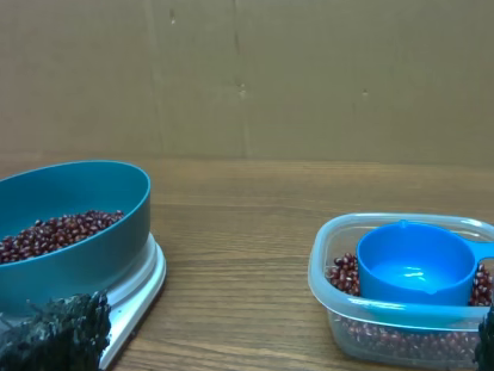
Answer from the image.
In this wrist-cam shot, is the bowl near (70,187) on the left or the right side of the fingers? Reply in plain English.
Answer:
For the bowl near (70,187), it's left.
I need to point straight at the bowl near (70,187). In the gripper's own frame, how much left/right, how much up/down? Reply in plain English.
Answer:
Move 23.6 cm to the left and 10.6 cm down.
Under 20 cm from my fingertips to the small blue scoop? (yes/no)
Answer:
no
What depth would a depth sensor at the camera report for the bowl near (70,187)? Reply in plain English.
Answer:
39.3 cm from the camera.
